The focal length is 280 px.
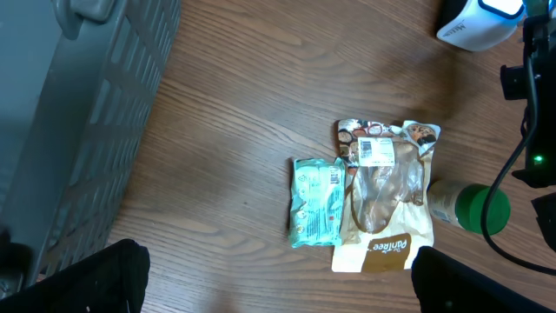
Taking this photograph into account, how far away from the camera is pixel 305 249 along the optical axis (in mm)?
410

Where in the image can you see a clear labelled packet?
[382, 169]

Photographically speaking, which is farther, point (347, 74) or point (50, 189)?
point (347, 74)

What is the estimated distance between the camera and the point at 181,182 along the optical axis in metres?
0.37

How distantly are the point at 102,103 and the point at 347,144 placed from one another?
11.87 inches

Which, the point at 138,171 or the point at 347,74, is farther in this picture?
the point at 347,74

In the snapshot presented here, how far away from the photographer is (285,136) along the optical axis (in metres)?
0.39

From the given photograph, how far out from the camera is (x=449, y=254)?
0.46 m

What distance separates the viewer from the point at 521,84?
0.31 m

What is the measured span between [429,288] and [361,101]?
0.36 m

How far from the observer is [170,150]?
365 mm

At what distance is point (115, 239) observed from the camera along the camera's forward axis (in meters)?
0.36

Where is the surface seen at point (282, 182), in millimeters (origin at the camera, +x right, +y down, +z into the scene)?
(5, 35, 397)

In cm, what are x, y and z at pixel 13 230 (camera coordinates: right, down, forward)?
(-12.5, 3.5, 13.2)

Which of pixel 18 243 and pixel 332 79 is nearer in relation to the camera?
pixel 18 243

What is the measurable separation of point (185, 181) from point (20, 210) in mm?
240

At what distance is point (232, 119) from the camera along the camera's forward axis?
1.242ft

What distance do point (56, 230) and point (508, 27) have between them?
1.771 ft
